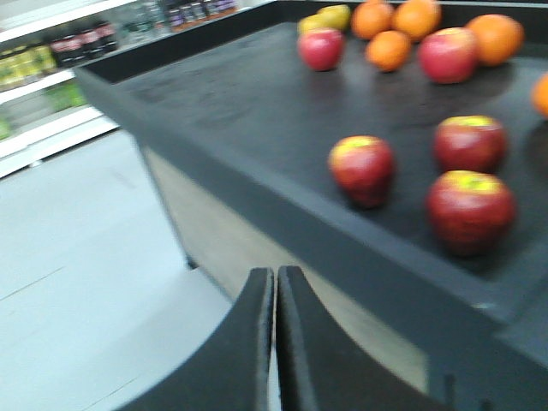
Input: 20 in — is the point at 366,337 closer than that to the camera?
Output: No
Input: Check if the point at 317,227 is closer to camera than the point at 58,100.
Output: Yes
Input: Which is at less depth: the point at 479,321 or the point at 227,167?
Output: The point at 479,321
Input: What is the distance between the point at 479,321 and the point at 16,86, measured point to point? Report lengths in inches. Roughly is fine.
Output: 113 in
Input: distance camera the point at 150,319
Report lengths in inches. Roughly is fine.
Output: 54 in
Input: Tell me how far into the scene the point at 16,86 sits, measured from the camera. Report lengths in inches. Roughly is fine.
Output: 100 in
